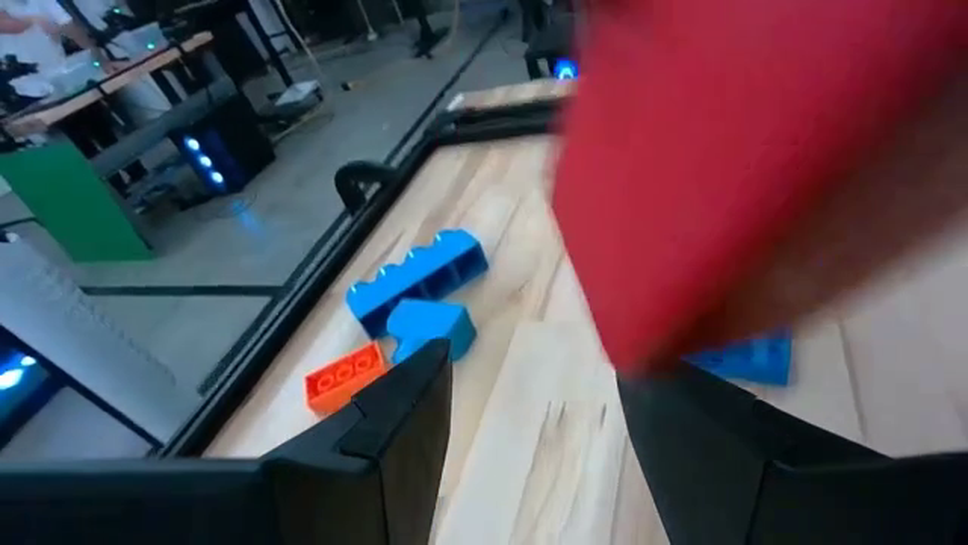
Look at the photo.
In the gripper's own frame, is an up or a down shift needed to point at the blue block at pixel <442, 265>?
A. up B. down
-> B
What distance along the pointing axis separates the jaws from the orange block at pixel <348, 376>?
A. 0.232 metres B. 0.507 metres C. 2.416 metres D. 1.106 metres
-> A
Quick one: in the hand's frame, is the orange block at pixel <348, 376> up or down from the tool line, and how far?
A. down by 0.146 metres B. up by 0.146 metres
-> A
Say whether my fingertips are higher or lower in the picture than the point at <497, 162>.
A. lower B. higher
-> A
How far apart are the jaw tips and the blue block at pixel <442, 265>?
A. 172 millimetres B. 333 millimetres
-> B
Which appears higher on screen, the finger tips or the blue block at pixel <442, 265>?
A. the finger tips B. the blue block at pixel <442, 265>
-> B
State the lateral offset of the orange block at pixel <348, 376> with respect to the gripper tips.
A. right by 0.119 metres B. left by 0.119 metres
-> B
